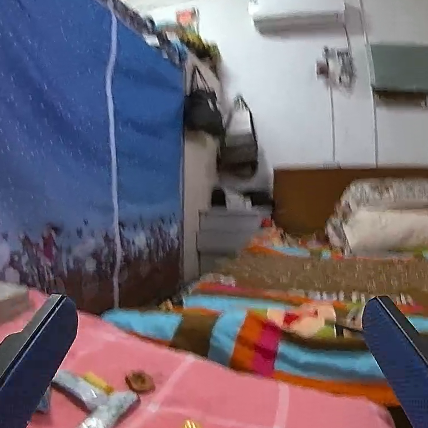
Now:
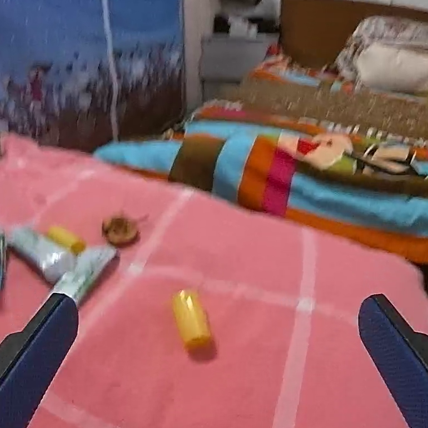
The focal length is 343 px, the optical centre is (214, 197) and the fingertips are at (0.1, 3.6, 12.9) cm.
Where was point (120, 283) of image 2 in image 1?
[142, 416]
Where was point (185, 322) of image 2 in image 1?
out of view
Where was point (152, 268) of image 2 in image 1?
[165, 408]
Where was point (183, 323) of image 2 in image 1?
out of view
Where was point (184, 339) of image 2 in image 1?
out of view
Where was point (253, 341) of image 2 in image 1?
out of view
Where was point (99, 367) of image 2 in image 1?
out of view
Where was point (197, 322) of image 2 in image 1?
out of view
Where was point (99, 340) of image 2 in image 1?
out of view
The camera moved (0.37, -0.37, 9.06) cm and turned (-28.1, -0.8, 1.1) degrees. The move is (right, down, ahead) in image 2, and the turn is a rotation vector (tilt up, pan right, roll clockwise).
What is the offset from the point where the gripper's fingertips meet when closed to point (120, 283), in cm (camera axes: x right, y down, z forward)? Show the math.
Same point in image 1: (142, 416)
Lens distortion: too large to triangulate
Estimated depth ~ 18.7 cm
Right of the camera ~ -5.4 cm
Down from the camera ~ 4.9 cm
From the fingertips = (right, down, depth) - fingertips = (-5.4, 4.9, 18.7) - (0.1, 3.6, 12.9) = (-5.5, 1.3, 5.8) cm
Would the fingertips close on that exact spot? no
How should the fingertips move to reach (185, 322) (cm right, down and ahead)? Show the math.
Same point in image 1: out of view, so can't triangulate
Estimated depth ~ 15.6 cm
Right of the camera ~ -1.4 cm
Down from the camera ~ 5.9 cm
From the fingertips = (right, down, depth) - fingertips = (-1.4, 5.9, 15.6) - (0.1, 3.6, 12.9) = (-1.5, 2.3, 2.7) cm
Would the fingertips close on that exact spot? no
